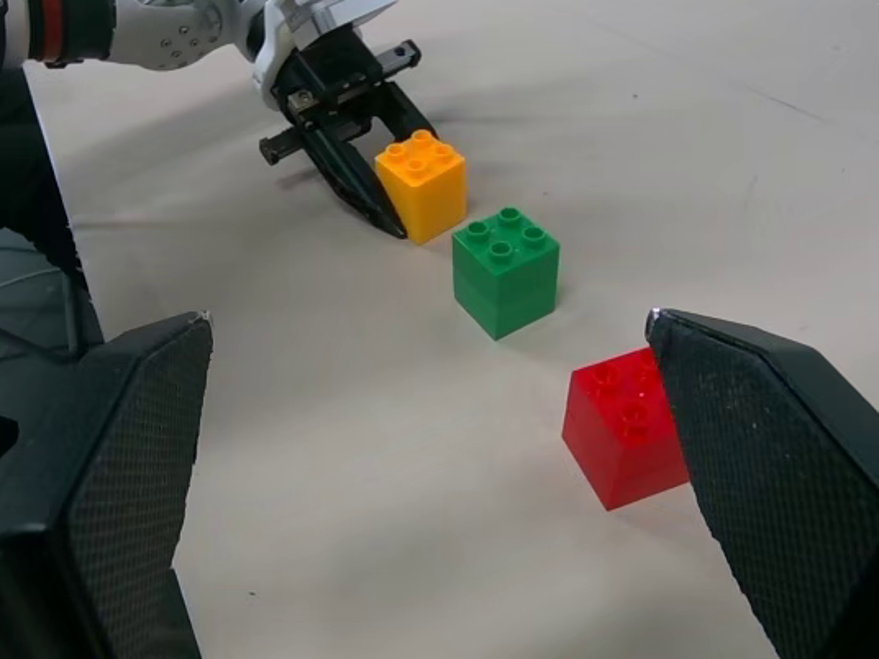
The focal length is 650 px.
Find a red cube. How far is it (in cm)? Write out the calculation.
Pixel: (627, 428)
Opposite edges: (597, 362), (642, 499)
Size in pixels = √((642 − 597)² + (499 − 362)²) = 144 px
Real size ≈ 4.5 cm
Distance from the camera = focal length × real size ÷ size in pixels = 650 × 4.5 ÷ 144 = 20.3 cm
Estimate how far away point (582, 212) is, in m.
0.316
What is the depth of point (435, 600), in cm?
18.7
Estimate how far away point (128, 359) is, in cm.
7.5
